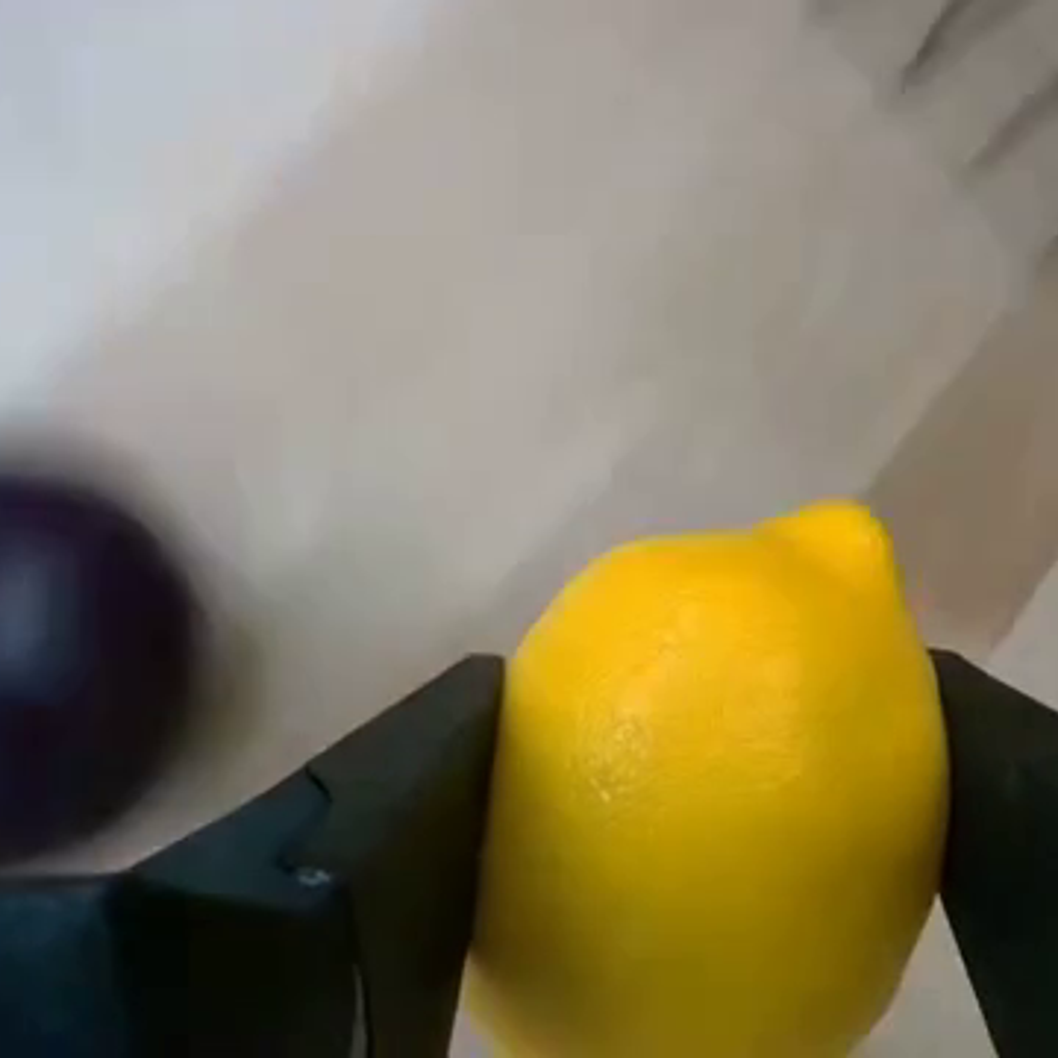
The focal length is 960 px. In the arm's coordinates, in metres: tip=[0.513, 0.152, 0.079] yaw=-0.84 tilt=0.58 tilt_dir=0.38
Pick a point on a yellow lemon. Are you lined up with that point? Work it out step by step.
Yellow lemon: at (715, 765)
Where the gripper would land: (707, 704)
Error right in the image: about -0.009 m
Error up in the image: about -0.005 m
Image right, in the arm's axes = (cos(yaw), sin(yaw)) = (cos(-0.84), sin(-0.84)) = (0.667, -0.745)
Image up, in the arm's axes = (-sin(yaw), cos(yaw)) = (0.745, 0.667)
Move = error right * image right + error up * image up = -0.009 * (0.667, -0.745) + (-0.005) * (0.745, 0.667) = (-0.010, 0.003) m
New position = tip + move = (0.513, 0.152) + (-0.010, 0.003) = (0.503, 0.155) m
Distance to move = sqrt((-0.010)^2 + 0.003^2) = 0.010 m
Lined up (within 0.02 m)? 0.010 < 0.02, so yes
